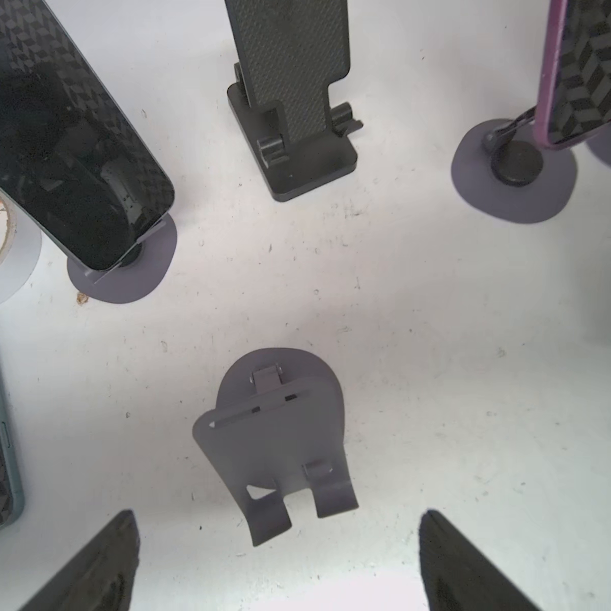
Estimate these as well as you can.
The off-center distance of the empty grey phone stand at (272, 444) from the gripper centerline is 3 millimetres right.
The estimated depth of the empty grey phone stand at (272, 444) from the camera is 150 millimetres.
